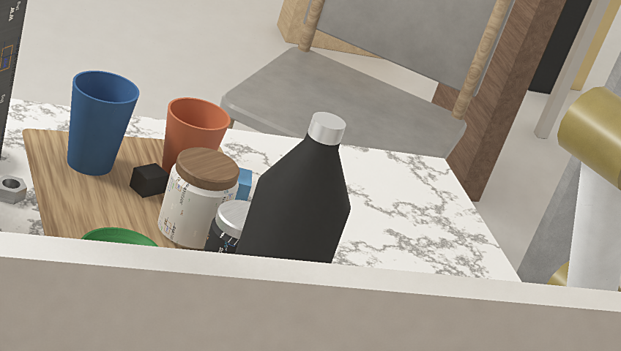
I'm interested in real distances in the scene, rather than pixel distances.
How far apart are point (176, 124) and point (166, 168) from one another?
0.071 metres

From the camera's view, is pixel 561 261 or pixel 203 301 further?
pixel 561 261

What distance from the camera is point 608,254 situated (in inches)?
41.52

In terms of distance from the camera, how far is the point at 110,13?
135.85 inches

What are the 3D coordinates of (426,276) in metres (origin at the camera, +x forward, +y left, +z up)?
(0.595, -0.064, -0.056)

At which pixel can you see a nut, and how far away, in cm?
[12,189], 123.3 cm

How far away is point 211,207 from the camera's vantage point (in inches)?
48.36

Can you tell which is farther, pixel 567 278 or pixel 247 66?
pixel 247 66

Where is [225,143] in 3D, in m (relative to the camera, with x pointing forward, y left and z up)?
(1.507, 0.119, 0.045)

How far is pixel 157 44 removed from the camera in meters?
3.350

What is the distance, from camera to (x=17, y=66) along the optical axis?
2.971m

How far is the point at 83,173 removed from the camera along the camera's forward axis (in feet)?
4.369

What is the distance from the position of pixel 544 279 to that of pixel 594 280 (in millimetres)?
1651

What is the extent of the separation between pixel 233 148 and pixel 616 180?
2.194 feet

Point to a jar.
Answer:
[196,195]

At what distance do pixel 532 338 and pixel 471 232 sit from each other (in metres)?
0.882

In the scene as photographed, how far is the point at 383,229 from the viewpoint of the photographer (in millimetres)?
1430

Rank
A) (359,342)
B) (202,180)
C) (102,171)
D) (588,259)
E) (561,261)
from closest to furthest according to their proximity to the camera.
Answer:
(359,342)
(588,259)
(202,180)
(102,171)
(561,261)

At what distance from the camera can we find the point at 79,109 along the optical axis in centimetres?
128.6
